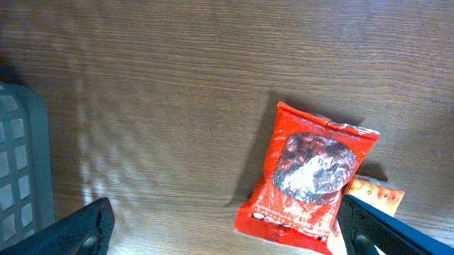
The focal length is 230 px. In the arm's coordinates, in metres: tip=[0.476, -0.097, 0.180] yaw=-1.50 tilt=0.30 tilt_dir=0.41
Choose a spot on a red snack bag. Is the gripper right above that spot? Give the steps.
Red snack bag: pixel (319, 148)
Spot straight below the gripper: (243, 128)
Gap right in the image ≈ 0.082 m
Gap up in the image ≈ -0.014 m
Image right, in the arm's axes = (cos(yaw), sin(yaw)) = (cos(-1.50), sin(-1.50)) = (0.071, -0.997)
Image up, in the arm's axes = (-sin(yaw), cos(yaw)) = (0.997, 0.071)
Move = gap right · image right + gap up · image up = 0.082 · (0.071, -0.997) + (-0.014) · (0.997, 0.071) = (-0.008, -0.083) m
Goal = tip + move = (0.476, -0.097) + (-0.008, -0.083) = (0.468, -0.180) m
Distance to move = √((-0.008)² + (-0.083)²) = 0.083 m
Lined up (within 0.02 m)? 0.083 ≥ 0.02, so no
